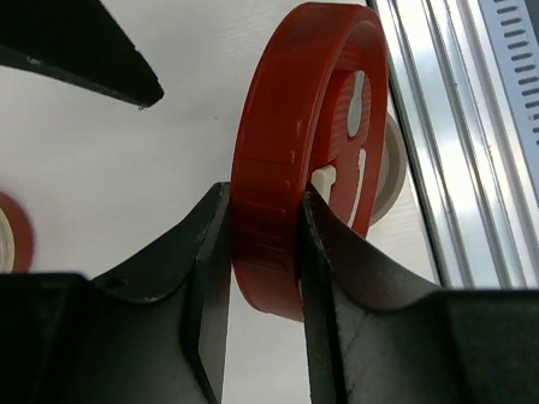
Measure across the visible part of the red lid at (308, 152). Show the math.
Real size: about 9.9 cm
Edge pixels: (282, 315), (332, 3)
Apparent size = sqrt((332 - 282)^2 + (315 - 3)^2) = 316 px
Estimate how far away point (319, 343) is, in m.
0.083
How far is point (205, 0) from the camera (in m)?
0.441
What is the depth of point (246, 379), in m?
0.402
